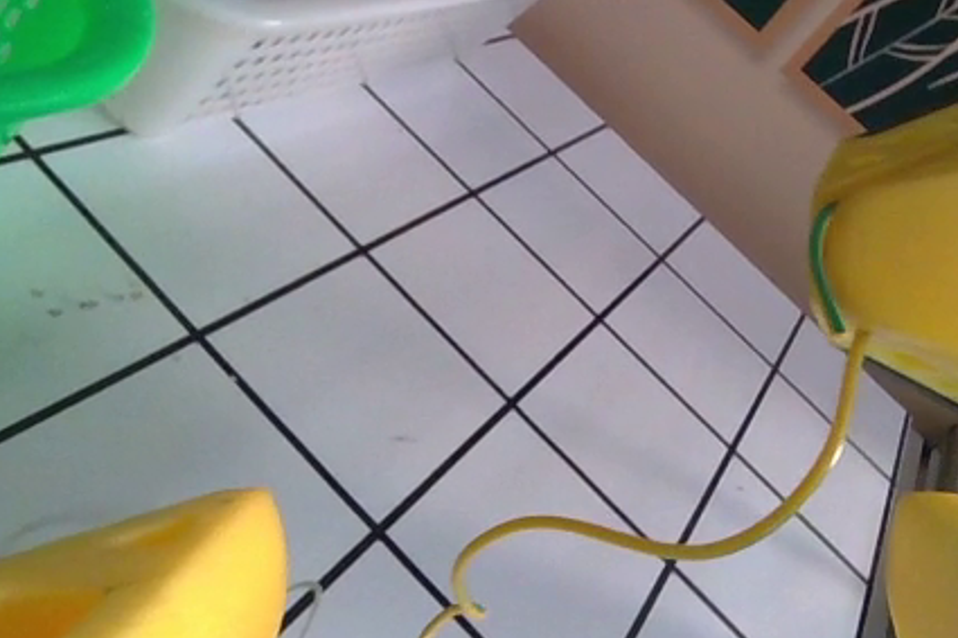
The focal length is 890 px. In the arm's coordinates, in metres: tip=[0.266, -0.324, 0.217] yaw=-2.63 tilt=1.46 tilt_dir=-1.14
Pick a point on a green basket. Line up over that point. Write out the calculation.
Green basket: at (1, 16)
Spot straight below the gripper: below the image
Error right in the image ~ -0.148 m
Error up in the image ~ 0.235 m
Image right, in the arm's axes = (cos(yaw), sin(yaw)) = (cos(-2.63), sin(-2.63)) = (-0.872, -0.490)
Image up, in the arm's axes = (-sin(yaw), cos(yaw)) = (0.490, -0.872)
Move = error right * image right + error up * image up = -0.148 * (-0.872, -0.490) + 0.235 * (0.490, -0.872) = (0.244, -0.132) m
New position = tip + move = (0.266, -0.324) + (0.244, -0.132) = (0.510, -0.456) m
Distance to move = sqrt(0.244**2 + (-0.132)**2) = 0.277 m
Already lined up (within 0.02 m)? 0.277 >= 0.02, so no
